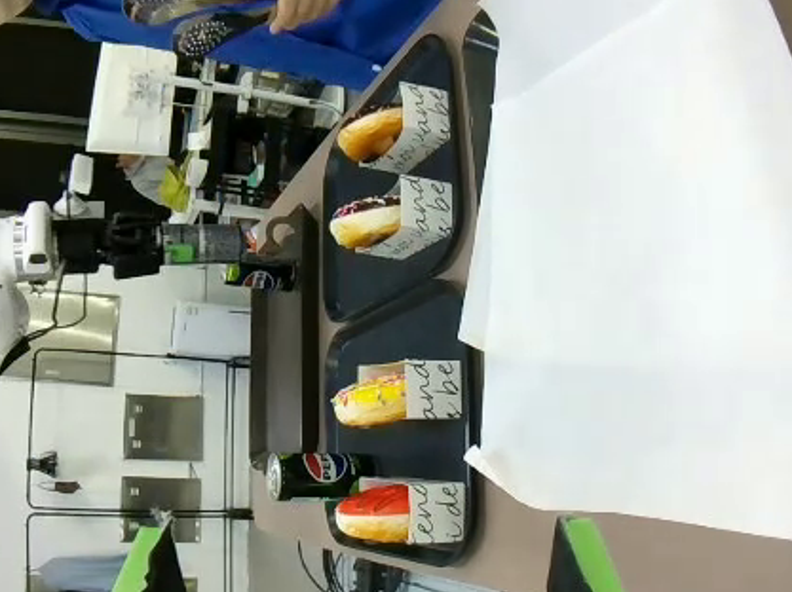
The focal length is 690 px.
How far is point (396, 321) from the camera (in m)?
0.73
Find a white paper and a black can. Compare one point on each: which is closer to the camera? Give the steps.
White paper: pixel (671, 319), depth ≈ 36.7 cm
Black can: pixel (299, 477), depth ≈ 72.7 cm
Depths: 36.7 < 72.7
Closer: white paper
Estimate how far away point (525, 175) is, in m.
0.50
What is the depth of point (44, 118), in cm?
422.0
